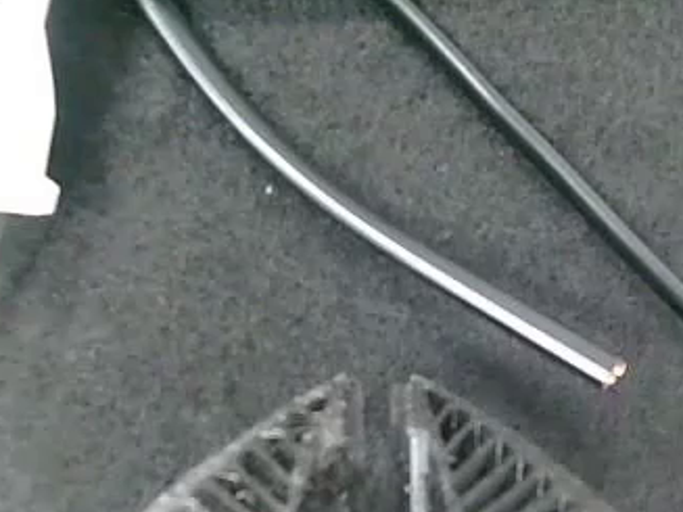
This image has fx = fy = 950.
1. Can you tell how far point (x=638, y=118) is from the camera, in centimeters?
14.2 centimeters
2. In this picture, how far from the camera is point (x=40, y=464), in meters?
0.130 meters
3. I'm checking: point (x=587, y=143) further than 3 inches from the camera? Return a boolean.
true
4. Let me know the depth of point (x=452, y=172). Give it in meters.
0.139 meters
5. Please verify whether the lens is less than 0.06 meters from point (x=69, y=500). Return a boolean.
false
